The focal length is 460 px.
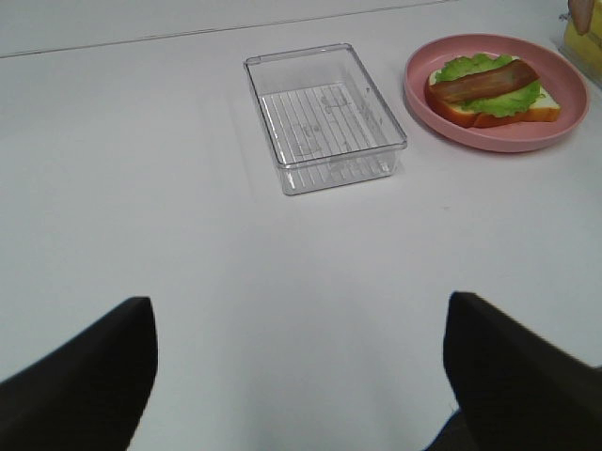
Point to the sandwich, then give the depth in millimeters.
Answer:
(491, 86), 538 millimeters

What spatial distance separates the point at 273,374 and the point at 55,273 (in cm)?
21.5

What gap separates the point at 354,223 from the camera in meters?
0.452

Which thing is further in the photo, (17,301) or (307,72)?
(307,72)

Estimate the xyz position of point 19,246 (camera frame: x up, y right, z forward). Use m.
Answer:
(-0.039, -0.259, 0.434)

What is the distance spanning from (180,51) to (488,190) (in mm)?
445

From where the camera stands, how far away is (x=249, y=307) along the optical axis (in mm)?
392

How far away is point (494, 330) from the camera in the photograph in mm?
96

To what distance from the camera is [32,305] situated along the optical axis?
0.394 m

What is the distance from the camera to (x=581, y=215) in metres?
0.458

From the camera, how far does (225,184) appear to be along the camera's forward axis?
485mm

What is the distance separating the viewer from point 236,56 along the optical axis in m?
0.640

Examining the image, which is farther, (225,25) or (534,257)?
(225,25)

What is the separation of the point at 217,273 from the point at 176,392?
104mm

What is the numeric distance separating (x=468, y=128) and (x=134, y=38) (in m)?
0.477

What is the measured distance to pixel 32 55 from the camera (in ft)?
2.101

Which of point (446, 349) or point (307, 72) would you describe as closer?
point (446, 349)

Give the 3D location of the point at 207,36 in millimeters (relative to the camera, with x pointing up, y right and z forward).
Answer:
(244, -133, 674)
